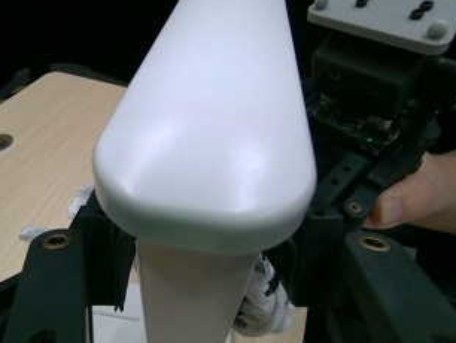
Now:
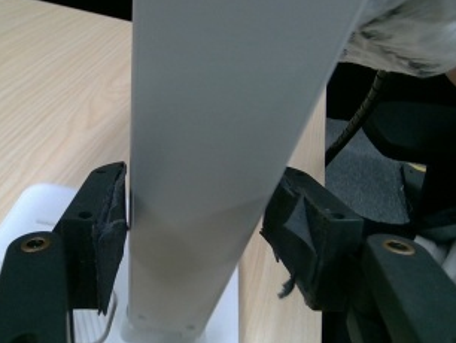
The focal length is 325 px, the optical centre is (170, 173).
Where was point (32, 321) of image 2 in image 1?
on the gripper
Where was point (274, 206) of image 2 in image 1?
on the gripper
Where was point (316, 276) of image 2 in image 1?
on the gripper
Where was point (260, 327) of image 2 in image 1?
out of view
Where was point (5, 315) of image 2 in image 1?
on the gripper
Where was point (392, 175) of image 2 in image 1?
hidden
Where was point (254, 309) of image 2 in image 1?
out of view
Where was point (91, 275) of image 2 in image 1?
on the gripper
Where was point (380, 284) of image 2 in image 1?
on the gripper
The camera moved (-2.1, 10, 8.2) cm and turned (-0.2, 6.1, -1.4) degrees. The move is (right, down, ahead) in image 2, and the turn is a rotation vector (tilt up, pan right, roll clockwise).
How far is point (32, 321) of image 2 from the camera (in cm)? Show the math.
Same point in image 1: it moves with the camera, so can't triangulate
Depth by eye ≈ 5.0 cm
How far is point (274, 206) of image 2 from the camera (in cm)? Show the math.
Same point in image 1: it moves with the camera, so can't triangulate
Depth by eye ≈ 9.6 cm
